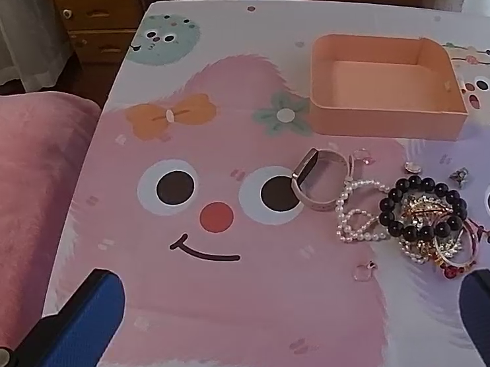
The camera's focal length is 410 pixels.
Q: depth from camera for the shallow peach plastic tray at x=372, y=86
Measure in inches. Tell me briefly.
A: The shallow peach plastic tray at x=372, y=86 lies at roughly 20.1 inches from the camera.
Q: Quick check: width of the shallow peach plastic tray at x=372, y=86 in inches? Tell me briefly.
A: The breadth of the shallow peach plastic tray at x=372, y=86 is about 7.3 inches.
